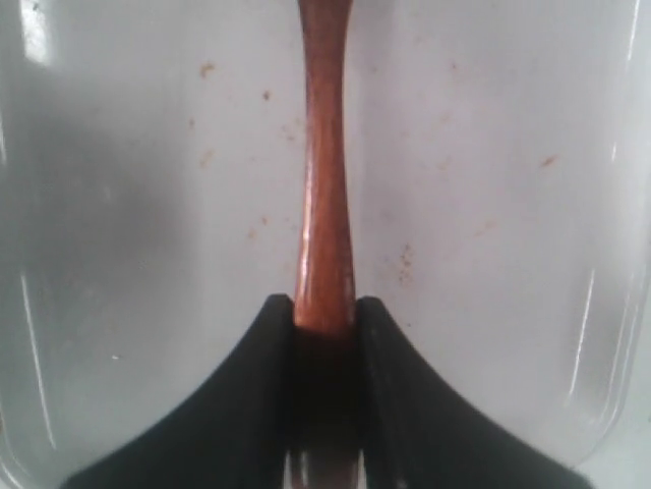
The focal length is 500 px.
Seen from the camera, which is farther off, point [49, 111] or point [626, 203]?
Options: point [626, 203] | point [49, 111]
point [626, 203]
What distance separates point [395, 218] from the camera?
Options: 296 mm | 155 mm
155 mm
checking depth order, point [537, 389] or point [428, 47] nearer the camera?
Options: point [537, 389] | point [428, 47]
point [428, 47]
